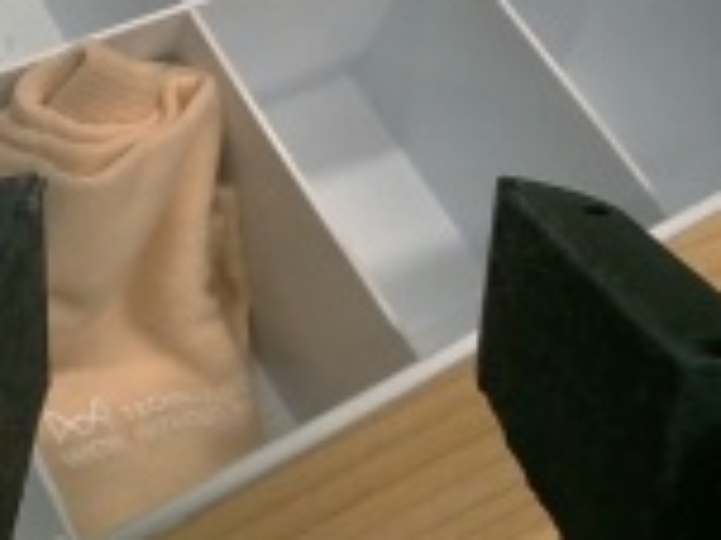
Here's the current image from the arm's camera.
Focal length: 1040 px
Which is more close to camera, the surface at (x=164, y=226) or the surface at (x=589, y=528)?
Answer: the surface at (x=589, y=528)
Does the surface at (x=455, y=470) fall at a range of less than 9 centimetres from the camera? Return a boolean.
Answer: false
Which has the larger depth value, the surface at (x=370, y=250) or the surface at (x=241, y=279)?
Answer: the surface at (x=370, y=250)
What's the distance to the surface at (x=327, y=298) from the camera position? Give it in cm. A rough figure will do. Write numbers in words.
Answer: nineteen centimetres
